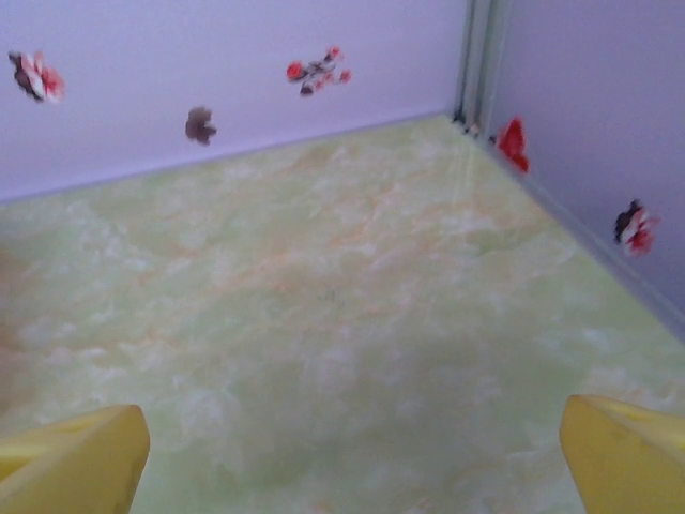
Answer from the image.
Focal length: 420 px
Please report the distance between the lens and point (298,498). The camera is separated from point (298,498) by 19.9 centimeters.
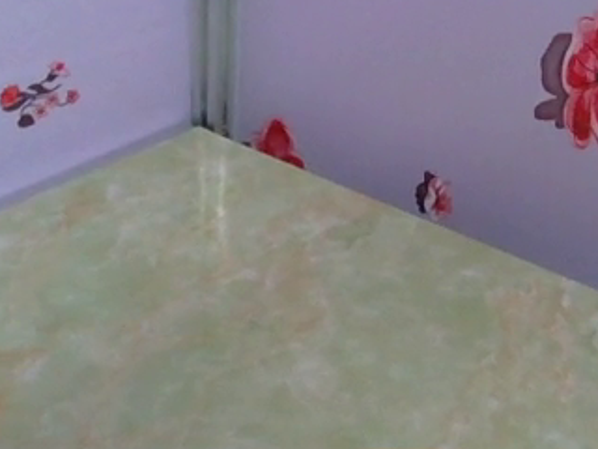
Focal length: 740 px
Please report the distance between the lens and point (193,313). The camera is separated from point (193,313) by 47.2 centimeters.
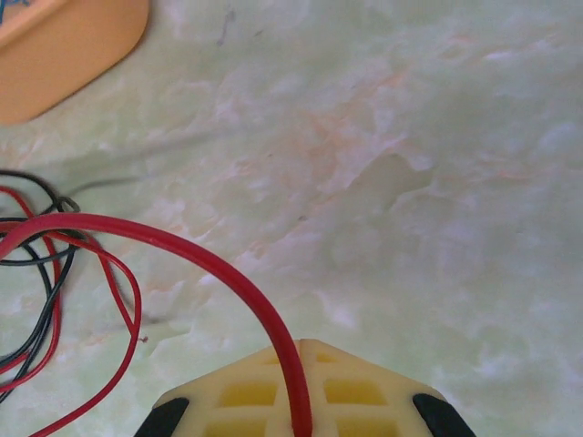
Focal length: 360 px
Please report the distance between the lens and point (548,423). The camera is separated from point (548,423) by 16.6 centimeters.
